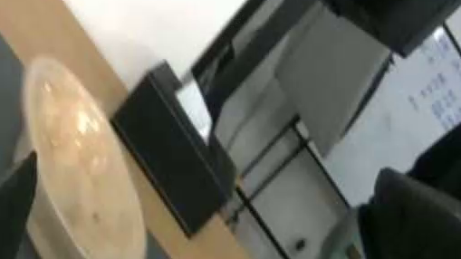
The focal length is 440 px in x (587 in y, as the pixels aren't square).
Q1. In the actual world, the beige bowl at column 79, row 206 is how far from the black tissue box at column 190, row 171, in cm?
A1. approximately 25.9 centimetres

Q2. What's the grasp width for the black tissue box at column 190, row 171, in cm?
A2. approximately 9.7 centimetres

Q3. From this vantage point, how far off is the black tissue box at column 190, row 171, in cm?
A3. approximately 69.1 centimetres

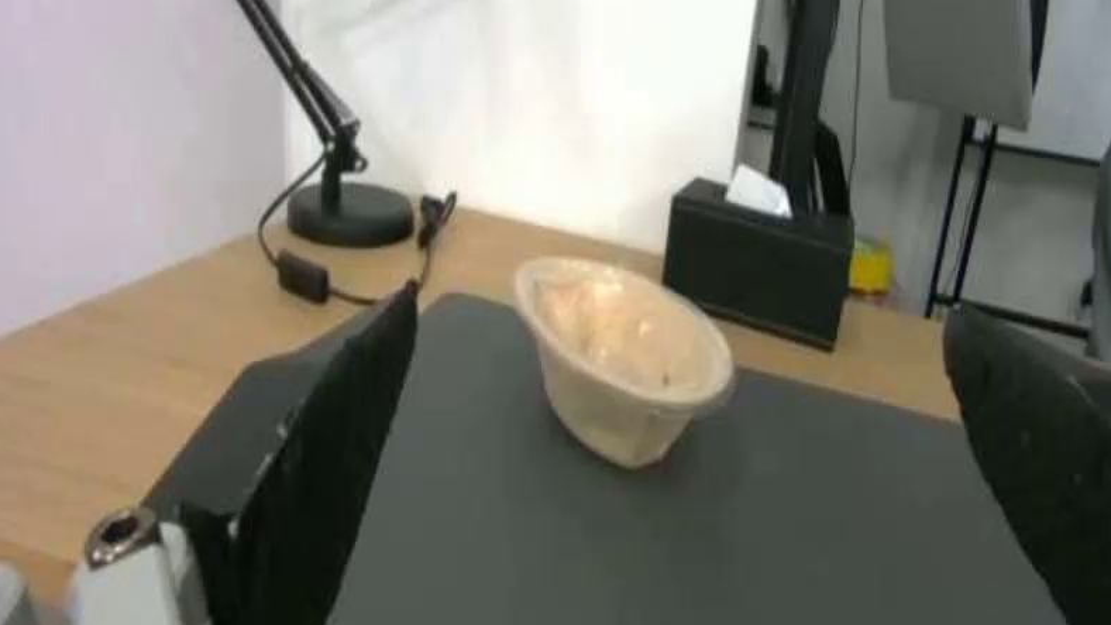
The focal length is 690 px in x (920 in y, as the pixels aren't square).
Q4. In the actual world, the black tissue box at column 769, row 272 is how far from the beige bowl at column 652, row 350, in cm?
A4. approximately 23.0 centimetres

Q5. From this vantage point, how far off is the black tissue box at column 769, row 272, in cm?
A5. approximately 73.9 centimetres

